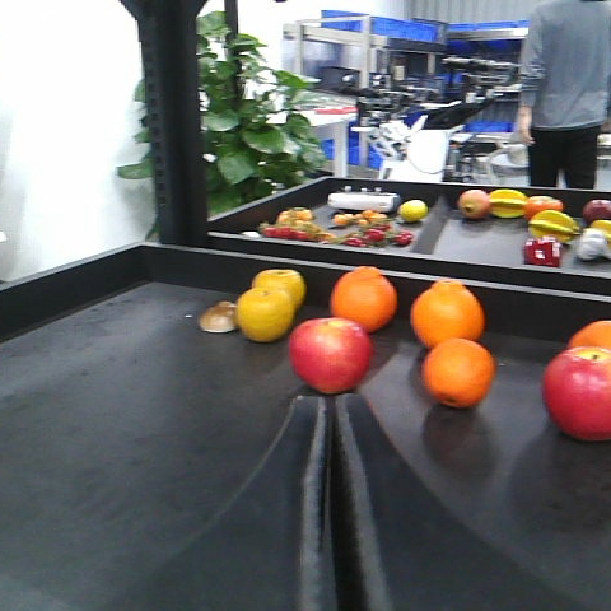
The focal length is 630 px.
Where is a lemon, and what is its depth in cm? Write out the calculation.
Location: (265, 311)
Endpoints: (236, 315), (293, 315)
Span in the image = 293 - 236 = 57 px
Physical span ≈ 8.2 cm
Distance = focal length × physical span / span in the image = 630 × 8.2 / 57 = 90.6 cm
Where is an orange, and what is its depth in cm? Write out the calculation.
Location: (457, 368)
Endpoints: (424, 360), (491, 385)
Span in the image = √((491 - 424)² + (385 - 360)²) = 72 px
Physical span ≈ 7.7 cm
Distance = focal length × physical span / span in the image = 630 × 7.7 / 72 = 67.4 cm
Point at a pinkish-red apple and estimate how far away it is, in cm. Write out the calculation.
Location: (592, 387)
Endpoints: (594, 346), (594, 439)
Span in the image = 439 - 346 = 93 px
Physical span ≈ 9.6 cm
Distance = focal length × physical span / span in the image = 630 × 9.6 / 93 = 65.0 cm
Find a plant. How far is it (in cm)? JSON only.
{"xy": [261, 147], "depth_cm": 246.3}
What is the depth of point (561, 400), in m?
0.636
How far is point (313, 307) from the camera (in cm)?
103.0
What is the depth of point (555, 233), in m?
1.364
